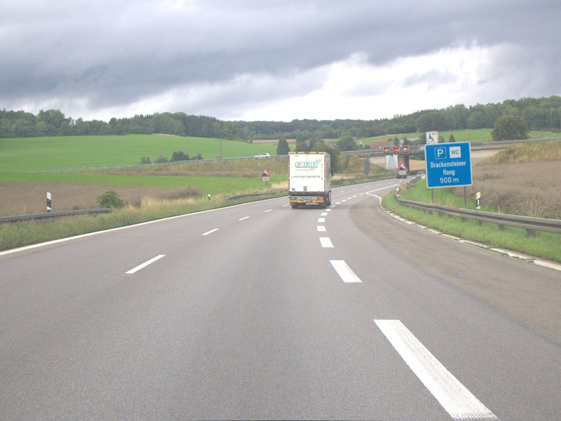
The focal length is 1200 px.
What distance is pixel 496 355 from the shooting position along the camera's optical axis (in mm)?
11097

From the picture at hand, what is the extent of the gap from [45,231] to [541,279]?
17205 millimetres

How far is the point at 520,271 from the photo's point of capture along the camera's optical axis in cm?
2202

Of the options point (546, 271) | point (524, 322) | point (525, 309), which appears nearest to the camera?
point (524, 322)

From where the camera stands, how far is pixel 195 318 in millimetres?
14199

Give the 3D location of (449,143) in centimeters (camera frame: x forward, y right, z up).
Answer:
(6591, 928, 366)

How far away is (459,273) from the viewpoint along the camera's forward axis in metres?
21.6

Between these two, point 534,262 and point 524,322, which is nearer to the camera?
point 524,322

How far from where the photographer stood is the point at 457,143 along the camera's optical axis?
216 feet

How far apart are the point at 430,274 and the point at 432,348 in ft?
33.1

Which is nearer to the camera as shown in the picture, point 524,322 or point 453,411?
point 453,411

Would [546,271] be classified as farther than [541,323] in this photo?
Yes

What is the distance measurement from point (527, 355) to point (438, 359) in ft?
2.92

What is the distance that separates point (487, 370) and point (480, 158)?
185 feet

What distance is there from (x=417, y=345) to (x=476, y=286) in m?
7.03

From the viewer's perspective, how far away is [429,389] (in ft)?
30.4

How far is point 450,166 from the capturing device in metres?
65.9

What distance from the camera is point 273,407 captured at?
8.45 m

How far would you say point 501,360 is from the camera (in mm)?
10893

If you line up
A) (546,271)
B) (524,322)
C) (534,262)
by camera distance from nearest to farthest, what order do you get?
(524,322) < (546,271) < (534,262)

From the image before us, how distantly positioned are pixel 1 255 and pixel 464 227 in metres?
18.0

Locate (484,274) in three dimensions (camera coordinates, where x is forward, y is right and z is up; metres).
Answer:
(21.39, 3.63, -1.12)

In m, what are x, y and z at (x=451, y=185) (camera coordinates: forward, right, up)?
(66.05, 9.40, 1.39)
